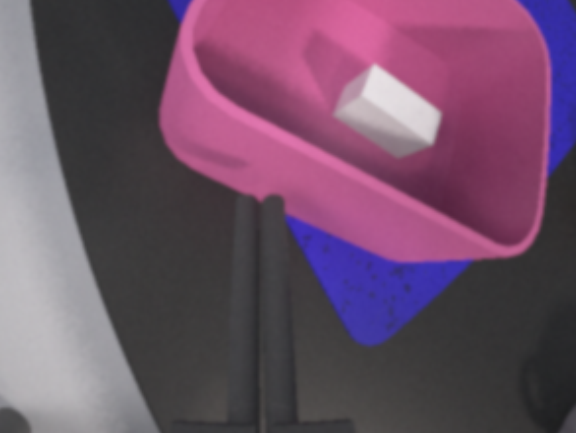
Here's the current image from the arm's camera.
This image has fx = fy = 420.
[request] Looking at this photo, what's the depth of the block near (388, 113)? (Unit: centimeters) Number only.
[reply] 17.5
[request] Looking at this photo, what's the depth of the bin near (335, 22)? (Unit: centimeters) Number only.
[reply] 20.4
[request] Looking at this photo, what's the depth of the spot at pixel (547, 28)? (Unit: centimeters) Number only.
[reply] 29.6
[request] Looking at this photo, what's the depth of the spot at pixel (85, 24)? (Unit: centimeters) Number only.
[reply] 16.0
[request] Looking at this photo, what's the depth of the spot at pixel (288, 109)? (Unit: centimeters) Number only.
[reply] 18.8
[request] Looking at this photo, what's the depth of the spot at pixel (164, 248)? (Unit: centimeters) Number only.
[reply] 16.7
